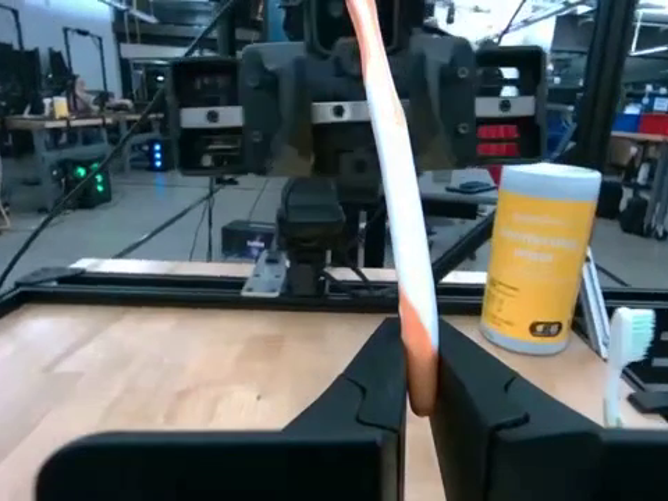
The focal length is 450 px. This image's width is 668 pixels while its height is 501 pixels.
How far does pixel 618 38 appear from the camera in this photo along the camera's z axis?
500 millimetres

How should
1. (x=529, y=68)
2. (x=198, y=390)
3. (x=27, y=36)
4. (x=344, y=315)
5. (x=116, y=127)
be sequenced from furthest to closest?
(x=116, y=127) → (x=27, y=36) → (x=344, y=315) → (x=198, y=390) → (x=529, y=68)

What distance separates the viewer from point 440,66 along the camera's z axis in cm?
19.6

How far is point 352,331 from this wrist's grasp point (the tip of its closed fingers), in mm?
457

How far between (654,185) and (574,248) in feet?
15.149

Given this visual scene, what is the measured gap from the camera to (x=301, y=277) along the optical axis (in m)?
0.616

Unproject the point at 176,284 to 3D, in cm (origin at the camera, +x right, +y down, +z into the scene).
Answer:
(-22.0, 4.8, 65.0)

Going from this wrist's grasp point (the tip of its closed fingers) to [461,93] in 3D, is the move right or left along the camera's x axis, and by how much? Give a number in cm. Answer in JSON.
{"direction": "right", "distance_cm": 4.0}

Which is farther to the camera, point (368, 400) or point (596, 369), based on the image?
point (596, 369)

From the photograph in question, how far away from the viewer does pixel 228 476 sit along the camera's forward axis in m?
0.036

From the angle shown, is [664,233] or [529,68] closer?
[529,68]

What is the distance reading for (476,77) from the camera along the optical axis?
0.220 meters

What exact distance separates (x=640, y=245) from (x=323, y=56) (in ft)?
15.031

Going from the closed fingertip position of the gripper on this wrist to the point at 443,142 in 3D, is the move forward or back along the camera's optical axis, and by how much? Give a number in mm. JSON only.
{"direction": "forward", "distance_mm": 89}

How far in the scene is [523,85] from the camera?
221 millimetres

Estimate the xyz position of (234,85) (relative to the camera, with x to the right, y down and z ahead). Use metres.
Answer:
(-0.049, -0.082, 0.229)

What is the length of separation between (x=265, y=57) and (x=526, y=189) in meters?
0.358

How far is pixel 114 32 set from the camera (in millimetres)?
5350

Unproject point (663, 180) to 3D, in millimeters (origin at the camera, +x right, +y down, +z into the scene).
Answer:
(3103, -665, 3990)

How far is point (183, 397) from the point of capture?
16.90 inches

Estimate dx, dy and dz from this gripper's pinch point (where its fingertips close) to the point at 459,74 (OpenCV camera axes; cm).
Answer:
(3.9, -10.0, 9.3)

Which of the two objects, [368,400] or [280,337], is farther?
[280,337]

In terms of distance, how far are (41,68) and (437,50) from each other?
19.071 feet

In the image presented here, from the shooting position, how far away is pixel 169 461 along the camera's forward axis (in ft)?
0.119

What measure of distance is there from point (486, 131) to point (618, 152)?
228.74 inches

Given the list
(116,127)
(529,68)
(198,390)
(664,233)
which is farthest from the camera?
(116,127)

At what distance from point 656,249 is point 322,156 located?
15.001 ft
